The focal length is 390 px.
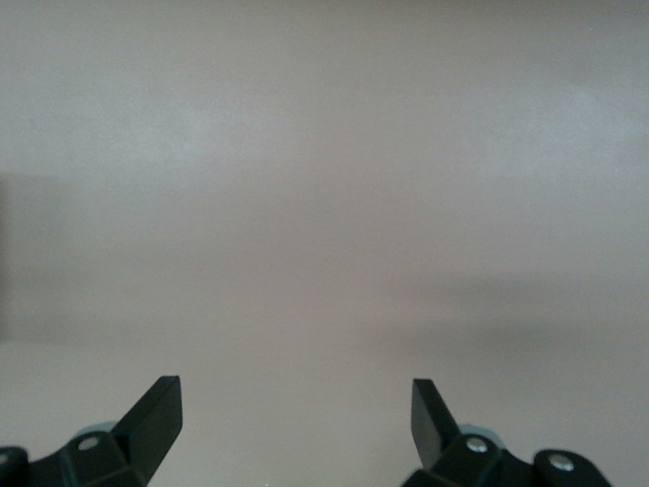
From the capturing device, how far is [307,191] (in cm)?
55.4

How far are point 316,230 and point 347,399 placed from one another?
26.2 cm

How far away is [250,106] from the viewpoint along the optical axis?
538 millimetres

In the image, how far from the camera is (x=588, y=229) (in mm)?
556

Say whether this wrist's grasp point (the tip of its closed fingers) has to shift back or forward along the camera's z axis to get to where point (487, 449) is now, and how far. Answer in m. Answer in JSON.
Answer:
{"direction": "back", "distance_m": 0.062}

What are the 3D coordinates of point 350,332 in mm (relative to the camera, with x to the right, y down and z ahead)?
(34, 129, 582)

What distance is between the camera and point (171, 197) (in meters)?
0.558

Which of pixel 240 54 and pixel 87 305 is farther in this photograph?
pixel 87 305

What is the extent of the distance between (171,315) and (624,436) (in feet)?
2.339

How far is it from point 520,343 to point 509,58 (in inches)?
15.93

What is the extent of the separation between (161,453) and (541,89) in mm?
599

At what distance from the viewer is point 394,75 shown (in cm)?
53.0

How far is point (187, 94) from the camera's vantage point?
0.537 m

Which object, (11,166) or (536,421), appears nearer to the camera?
(11,166)

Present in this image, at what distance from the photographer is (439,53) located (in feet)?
1.724

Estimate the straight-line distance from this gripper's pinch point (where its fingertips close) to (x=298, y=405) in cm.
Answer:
47.5

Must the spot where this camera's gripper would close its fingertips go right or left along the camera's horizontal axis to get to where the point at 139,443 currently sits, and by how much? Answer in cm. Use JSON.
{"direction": "left", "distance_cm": 4.6}

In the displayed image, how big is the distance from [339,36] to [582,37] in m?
0.325

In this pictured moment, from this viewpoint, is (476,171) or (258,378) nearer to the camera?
(476,171)

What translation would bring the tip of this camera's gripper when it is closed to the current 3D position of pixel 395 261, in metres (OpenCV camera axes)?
(0.110, -0.036, 0.403)

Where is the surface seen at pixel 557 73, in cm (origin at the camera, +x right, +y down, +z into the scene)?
(31.2, -23.2, 52.7)

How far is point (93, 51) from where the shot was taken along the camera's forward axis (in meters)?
0.531

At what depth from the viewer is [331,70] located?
0.530 meters

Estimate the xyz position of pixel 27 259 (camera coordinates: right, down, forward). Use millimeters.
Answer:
(-441, 21, 573)

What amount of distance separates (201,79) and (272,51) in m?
0.105
